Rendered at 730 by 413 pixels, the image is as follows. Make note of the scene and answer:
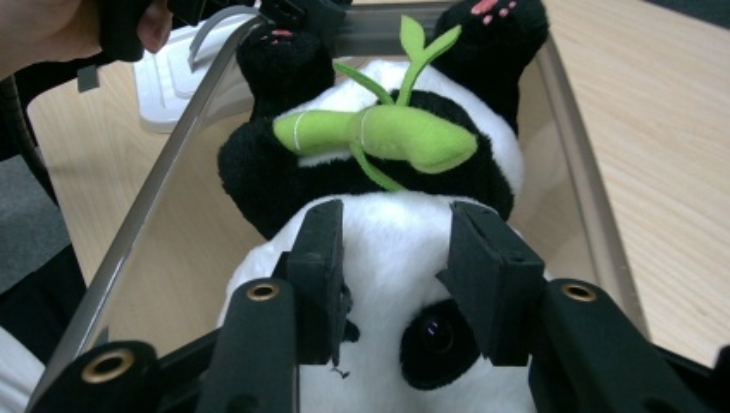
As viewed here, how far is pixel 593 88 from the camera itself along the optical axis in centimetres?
34.0

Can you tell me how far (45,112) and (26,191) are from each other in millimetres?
1054

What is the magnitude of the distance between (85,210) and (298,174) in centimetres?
24.3

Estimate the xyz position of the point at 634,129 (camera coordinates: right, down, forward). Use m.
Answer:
(0.224, -0.063, 0.308)

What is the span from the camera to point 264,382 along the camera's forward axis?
4.9 cm

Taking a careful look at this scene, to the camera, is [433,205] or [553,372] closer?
[553,372]

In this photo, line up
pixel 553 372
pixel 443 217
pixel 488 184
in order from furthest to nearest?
pixel 488 184, pixel 443 217, pixel 553 372

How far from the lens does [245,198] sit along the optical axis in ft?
0.58

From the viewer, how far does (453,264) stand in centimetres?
9.9

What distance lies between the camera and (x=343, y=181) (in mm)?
154

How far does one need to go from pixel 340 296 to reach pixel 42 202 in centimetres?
142.3

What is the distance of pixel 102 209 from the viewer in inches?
11.99

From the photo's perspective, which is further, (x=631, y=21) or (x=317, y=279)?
(x=631, y=21)

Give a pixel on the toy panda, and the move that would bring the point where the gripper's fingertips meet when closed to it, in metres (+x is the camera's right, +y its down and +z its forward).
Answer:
(388, 172), offset (0.000, -0.019, 0.032)

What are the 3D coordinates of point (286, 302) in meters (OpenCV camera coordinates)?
(-0.014, 0.017, 0.067)

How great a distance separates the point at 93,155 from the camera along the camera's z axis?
34.2cm

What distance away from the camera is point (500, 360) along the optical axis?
78 mm

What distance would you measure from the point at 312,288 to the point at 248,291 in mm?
12
